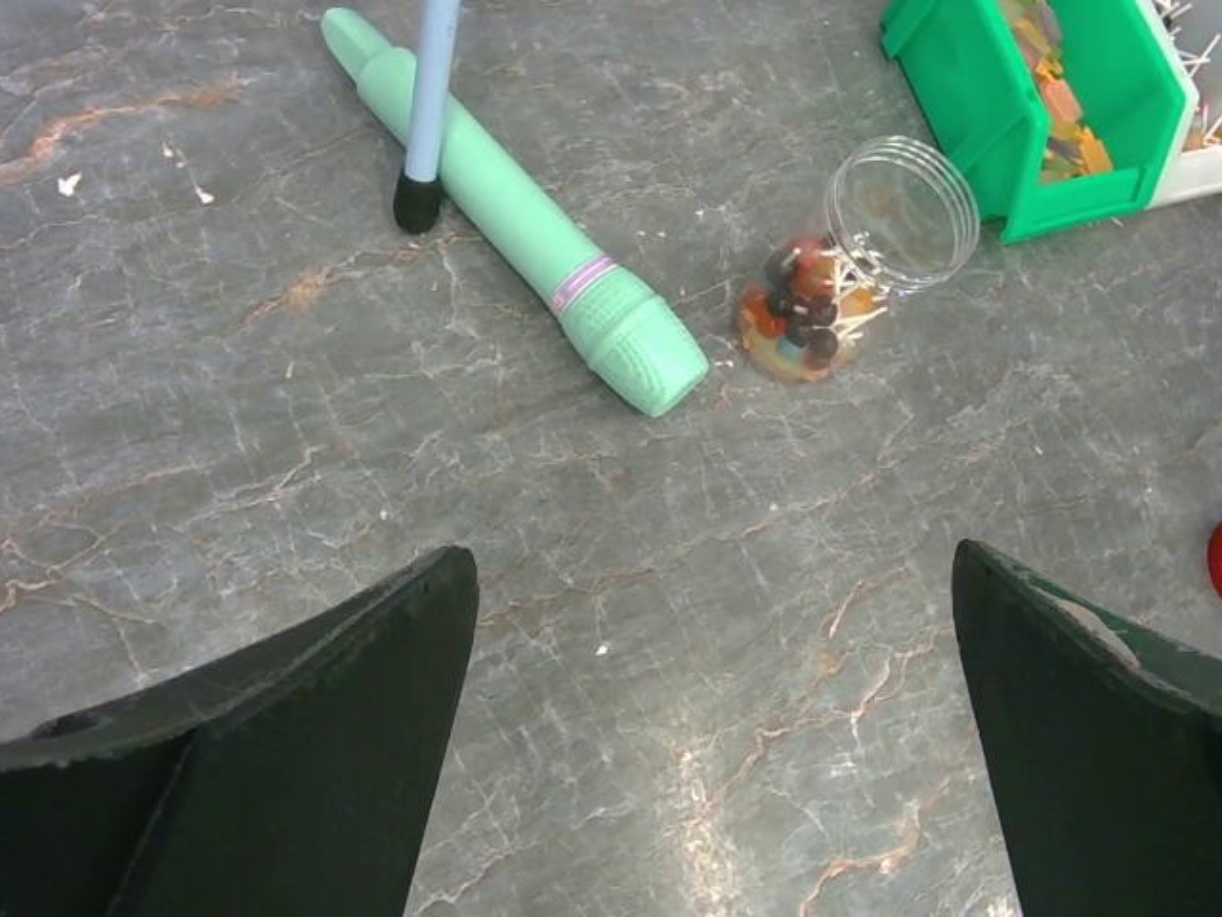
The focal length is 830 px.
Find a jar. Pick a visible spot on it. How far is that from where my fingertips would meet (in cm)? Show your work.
Where the fingertips would meet: at (710, 564), depth ≈ 14.9 cm
Jar: at (884, 239), depth ≈ 32.1 cm
Ahead = object depth - fingertip depth = 32.1 - 14.9 = 17.2 cm
Right of the fingertips ≈ 6.6 cm
Down from the fingertips ≈ -10.4 cm
Distance = √(ahead² + right² + down²) = √(17.2² + 6.6² + (-10.4)²) = 21.2 cm
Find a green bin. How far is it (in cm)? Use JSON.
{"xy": [969, 52], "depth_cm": 45.1}
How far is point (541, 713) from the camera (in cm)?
33.8
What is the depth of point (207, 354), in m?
0.33
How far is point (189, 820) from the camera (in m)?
0.07
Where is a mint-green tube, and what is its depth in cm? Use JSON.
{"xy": [638, 348], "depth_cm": 35.1}
